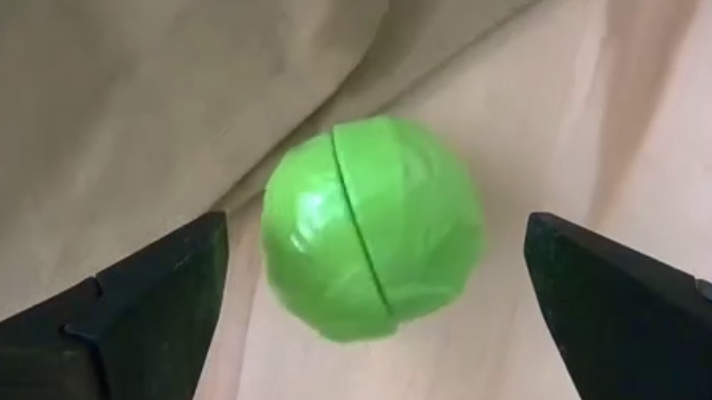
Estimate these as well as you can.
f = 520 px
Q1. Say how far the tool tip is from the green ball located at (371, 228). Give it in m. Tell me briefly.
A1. The green ball located at (371, 228) lies roughly 0.007 m from the fingertips.

